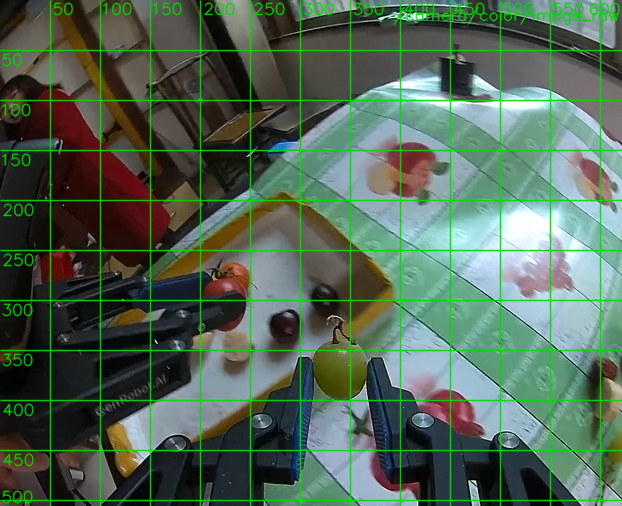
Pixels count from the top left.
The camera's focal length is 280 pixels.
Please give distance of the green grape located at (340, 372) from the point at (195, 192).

That's roughly 1798 millimeters.

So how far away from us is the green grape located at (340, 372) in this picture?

Looks like 105 millimeters.

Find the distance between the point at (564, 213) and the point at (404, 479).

Just about 336 millimeters.

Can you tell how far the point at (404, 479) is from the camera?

Somewhere near 54 millimeters.

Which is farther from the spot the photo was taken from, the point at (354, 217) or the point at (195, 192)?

The point at (195, 192) is further.

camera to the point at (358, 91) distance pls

Looks like 1470 millimeters.

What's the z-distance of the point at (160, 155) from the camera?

Close to 1716 millimeters.

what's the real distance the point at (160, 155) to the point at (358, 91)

My estimate is 1354 millimeters.

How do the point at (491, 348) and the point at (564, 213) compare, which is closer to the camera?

The point at (491, 348) is closer.

